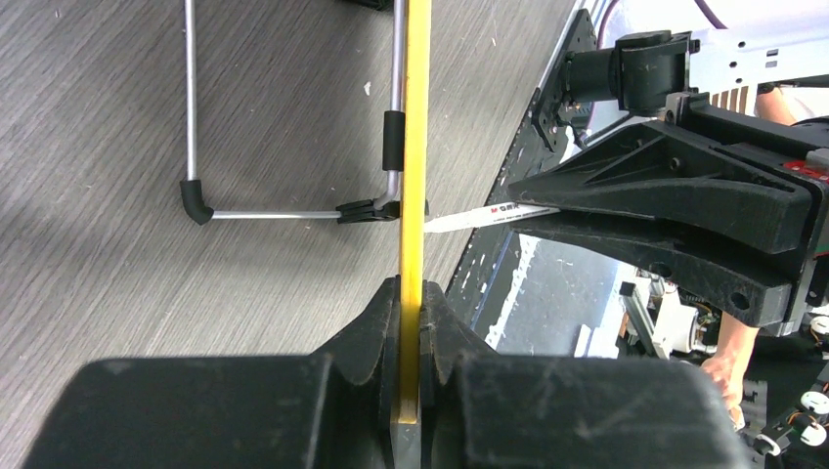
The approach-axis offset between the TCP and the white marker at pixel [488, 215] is 2.9 inches.
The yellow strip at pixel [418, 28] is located 3.2 inches from the end effector's fingertips.
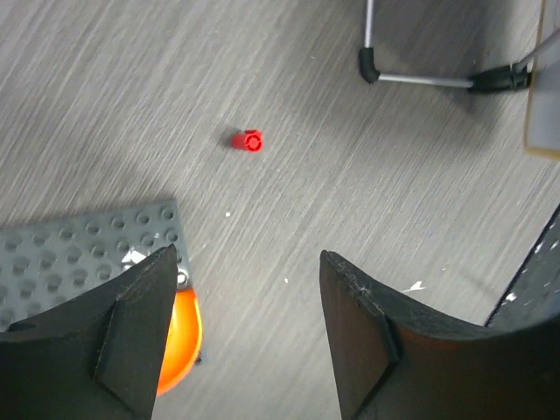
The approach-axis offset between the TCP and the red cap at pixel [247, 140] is 4.1 inches.
